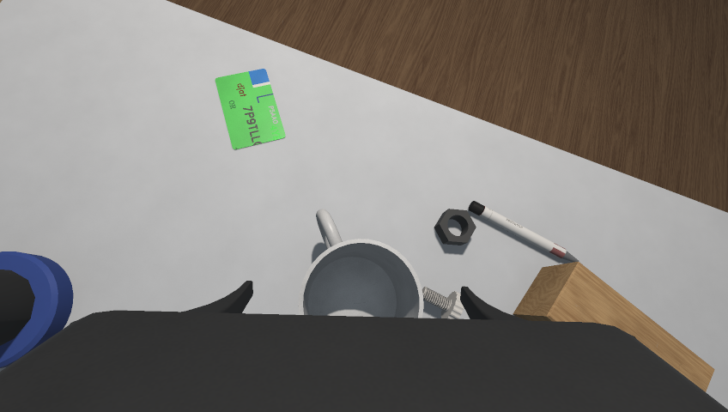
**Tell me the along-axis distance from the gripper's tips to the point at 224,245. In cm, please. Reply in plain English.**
Only counting the approach direction, the point at 224,245 is forward of the fingertip plane by 16.4 centimeters.

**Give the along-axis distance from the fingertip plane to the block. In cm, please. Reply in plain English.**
Along the tool axis, the block sits beyond the tool tip by 12.1 centimeters.

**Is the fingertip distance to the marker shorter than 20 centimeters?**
No.

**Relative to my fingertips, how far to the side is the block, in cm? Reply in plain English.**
Laterally, the block lies away from the gripper tips by 20.4 centimeters to the right.

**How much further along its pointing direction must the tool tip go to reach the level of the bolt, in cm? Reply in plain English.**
Measured along the approach axis, the fingertips are short of the bolt by 14.1 centimeters.

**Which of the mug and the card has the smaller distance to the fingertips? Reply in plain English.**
Between the card and the mug, the end-of-arm tool is nearest to the mug.

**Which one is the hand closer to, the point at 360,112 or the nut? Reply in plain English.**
When the point at 360,112 and the nut are compared by distance to the fingertips, the closer is the nut.

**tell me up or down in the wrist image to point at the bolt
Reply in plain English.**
As shown by the wrist cam, the gripper reaches the bolt in aim by moving down.

